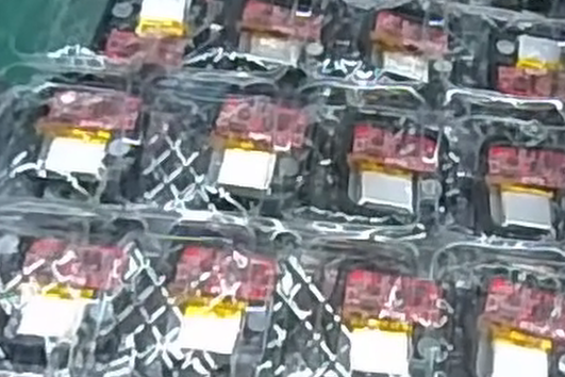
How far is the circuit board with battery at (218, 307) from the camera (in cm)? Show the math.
Opposite edges: (224, 248), (224, 357)
True size: about 3.3 cm
Size in pixels = 357 - 248 = 109 px
Focal length: about 850 px
Distance from the camera = focal length * true size / size in pixels = 850 * 3.3 / 109 = 25.7 cm
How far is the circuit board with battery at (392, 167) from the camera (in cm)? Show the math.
Opposite edges: (398, 124), (398, 213)
True size: about 3.1 cm
Size in pixels = 213 - 124 = 89 px
Distance from the camera = focal length * true size / size in pixels = 850 * 3.1 / 89 = 29.6 cm
